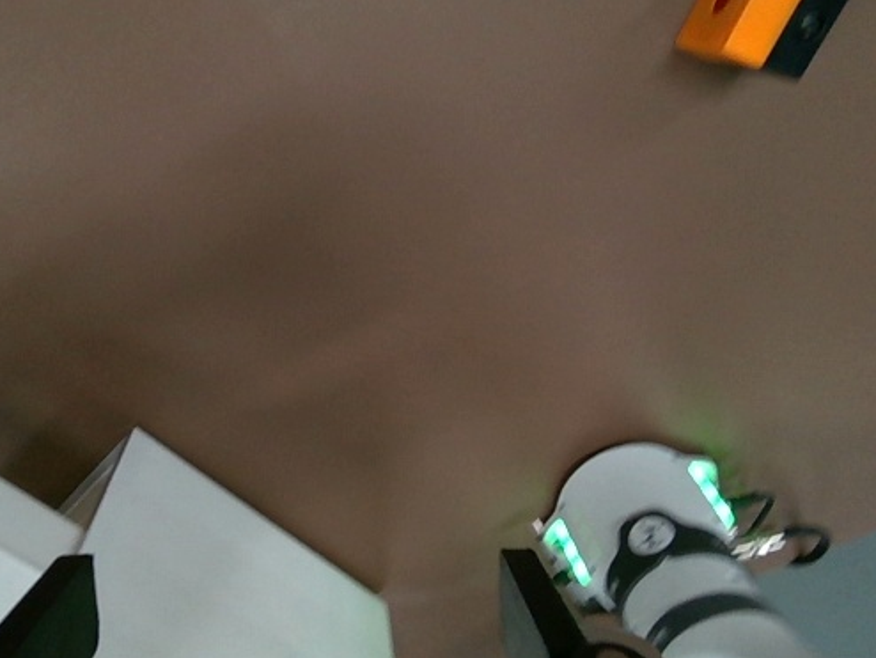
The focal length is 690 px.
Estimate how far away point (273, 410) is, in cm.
67.6
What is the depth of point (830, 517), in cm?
75.1
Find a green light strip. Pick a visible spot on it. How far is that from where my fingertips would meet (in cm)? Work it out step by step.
Where the fingertips would meet: at (299, 563), depth ≈ 16.4 cm
Green light strip: at (559, 540), depth ≈ 72.1 cm
Ahead = object depth - fingertip depth = 72.1 - 16.4 = 55.7 cm
Right of the fingertips ≈ 23.7 cm
Down from the fingertips ≈ 18.0 cm
Total distance = √(ahead² + right² + down²) = √(55.7² + 23.7² + 18.0²) = 63.2 cm
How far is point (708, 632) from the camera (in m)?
0.51
